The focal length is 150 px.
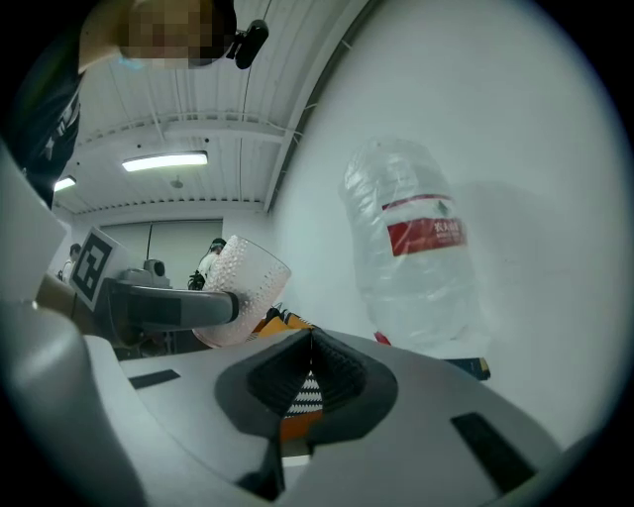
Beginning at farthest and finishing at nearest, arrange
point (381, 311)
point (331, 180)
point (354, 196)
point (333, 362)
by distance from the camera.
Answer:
point (331, 180), point (354, 196), point (381, 311), point (333, 362)

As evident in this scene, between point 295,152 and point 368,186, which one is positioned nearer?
point 368,186

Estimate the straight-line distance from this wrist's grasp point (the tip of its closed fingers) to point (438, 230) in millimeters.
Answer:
253

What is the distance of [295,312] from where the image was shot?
1786 millimetres

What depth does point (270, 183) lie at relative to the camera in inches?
91.63

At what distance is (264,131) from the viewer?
1.41m

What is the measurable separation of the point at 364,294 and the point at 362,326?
1.640ft

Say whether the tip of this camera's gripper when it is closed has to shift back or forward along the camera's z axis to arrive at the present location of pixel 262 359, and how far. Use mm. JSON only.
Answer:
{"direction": "back", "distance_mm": 45}

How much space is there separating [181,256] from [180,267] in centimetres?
23.0

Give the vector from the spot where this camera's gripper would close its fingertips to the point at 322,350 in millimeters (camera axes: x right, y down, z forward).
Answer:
(12, 11, -15)

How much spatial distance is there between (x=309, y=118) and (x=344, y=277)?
5.635 ft

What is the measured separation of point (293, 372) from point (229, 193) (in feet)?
11.18

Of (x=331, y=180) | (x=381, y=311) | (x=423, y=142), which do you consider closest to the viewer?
(x=381, y=311)

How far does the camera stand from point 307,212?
4.548 feet

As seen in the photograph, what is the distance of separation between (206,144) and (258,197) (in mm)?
1585

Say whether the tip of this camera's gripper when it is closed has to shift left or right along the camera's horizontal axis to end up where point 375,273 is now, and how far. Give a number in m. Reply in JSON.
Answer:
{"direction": "right", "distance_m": 0.129}

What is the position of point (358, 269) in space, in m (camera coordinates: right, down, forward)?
(0.104, 0.035, 0.347)

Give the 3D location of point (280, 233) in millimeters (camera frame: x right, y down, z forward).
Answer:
(-546, -356, 2406)

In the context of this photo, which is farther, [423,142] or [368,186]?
[423,142]

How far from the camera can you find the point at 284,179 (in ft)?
7.23

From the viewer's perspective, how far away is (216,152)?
168.4 centimetres

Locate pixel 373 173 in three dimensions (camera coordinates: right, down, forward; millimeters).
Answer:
(122, -167, 275)

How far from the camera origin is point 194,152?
1243 mm

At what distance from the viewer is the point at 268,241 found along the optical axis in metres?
3.07

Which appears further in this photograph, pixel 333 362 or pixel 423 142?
pixel 423 142

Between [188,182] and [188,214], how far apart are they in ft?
2.72

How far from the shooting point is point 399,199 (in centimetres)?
23.8
